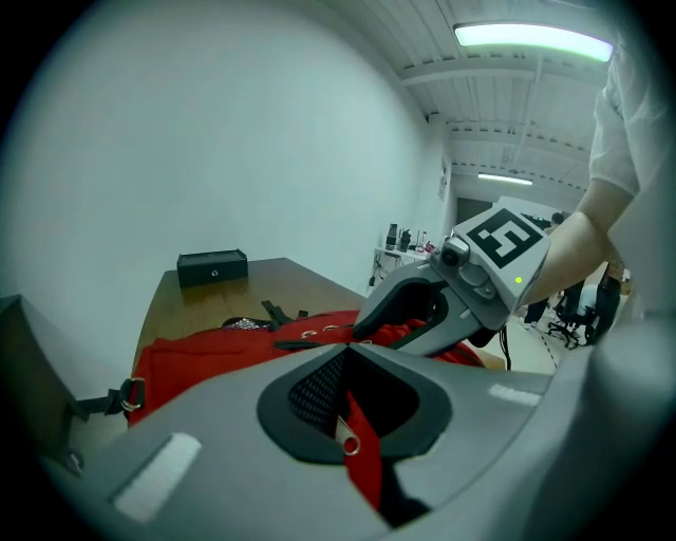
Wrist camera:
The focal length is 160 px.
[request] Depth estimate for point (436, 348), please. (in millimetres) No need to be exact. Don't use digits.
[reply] one hundred seven millimetres
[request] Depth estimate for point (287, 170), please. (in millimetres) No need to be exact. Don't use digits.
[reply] seven hundred sixteen millimetres
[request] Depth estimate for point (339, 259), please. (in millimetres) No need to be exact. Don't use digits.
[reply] one thousand two hundred two millimetres
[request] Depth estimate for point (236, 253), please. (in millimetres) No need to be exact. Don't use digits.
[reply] five hundred eighty-one millimetres
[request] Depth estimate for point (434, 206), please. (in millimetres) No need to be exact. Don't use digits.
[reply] one thousand nine hundred eighty-four millimetres
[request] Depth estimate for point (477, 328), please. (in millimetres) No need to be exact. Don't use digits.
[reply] one hundred millimetres
